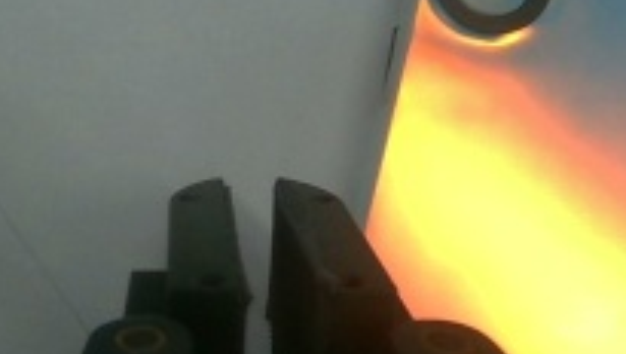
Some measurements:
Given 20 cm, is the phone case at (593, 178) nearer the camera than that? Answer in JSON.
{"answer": true}
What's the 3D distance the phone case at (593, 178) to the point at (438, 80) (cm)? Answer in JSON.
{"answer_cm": 3.2}
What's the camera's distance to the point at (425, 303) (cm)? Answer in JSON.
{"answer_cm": 10.6}
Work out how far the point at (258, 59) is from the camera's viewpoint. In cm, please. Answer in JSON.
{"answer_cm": 13.0}
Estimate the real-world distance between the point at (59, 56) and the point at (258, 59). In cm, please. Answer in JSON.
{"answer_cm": 4.0}
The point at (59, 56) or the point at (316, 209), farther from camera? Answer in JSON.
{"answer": "point at (59, 56)"}
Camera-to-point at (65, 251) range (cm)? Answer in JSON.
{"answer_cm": 12.1}
